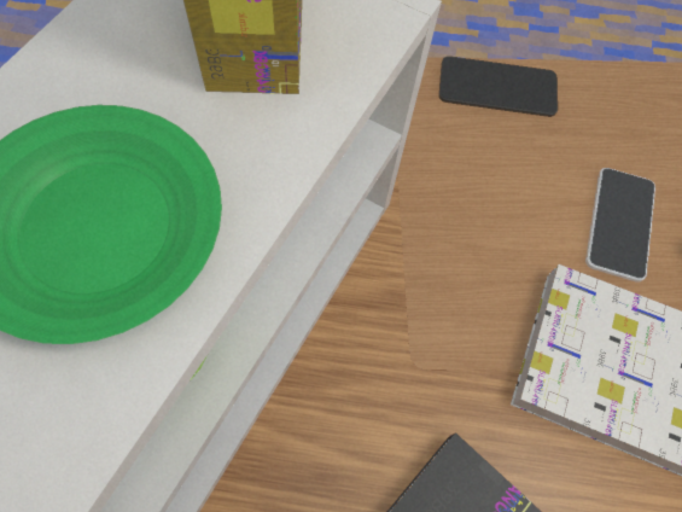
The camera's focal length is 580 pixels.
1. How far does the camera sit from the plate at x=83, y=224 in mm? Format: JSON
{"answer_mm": 329}
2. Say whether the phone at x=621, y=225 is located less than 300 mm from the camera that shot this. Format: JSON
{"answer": false}
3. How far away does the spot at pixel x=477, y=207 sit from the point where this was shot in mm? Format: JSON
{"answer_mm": 697}
